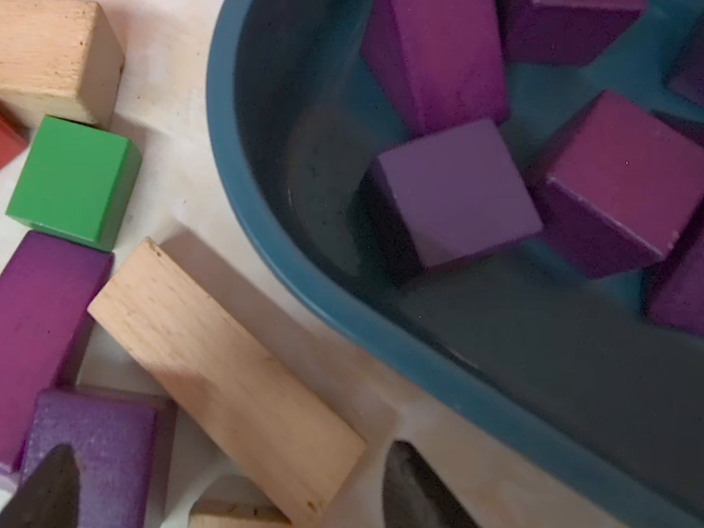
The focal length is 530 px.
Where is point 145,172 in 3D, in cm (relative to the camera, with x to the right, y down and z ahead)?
(-6.5, -2.6, 15.6)

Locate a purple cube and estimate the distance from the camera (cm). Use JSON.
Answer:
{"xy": [111, 454], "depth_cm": 11.7}

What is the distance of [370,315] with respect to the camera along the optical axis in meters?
0.09

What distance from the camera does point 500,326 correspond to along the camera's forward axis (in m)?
0.16

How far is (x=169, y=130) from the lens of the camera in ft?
0.52

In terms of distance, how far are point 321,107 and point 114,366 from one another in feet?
0.31

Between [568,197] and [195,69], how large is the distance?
11.3 cm

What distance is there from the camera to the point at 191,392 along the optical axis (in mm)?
136

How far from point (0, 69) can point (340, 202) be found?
4.14 inches

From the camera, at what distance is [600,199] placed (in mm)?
142

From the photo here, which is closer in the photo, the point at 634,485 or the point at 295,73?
the point at 634,485

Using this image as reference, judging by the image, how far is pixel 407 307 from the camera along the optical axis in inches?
6.34

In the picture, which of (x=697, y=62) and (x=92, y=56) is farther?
(x=697, y=62)

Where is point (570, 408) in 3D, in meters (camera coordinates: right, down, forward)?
(0.053, 0.033, 0.164)

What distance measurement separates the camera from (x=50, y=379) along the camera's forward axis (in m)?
0.13

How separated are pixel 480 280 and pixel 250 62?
3.58 inches

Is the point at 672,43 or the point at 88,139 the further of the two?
the point at 672,43

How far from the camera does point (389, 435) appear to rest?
15.6 cm
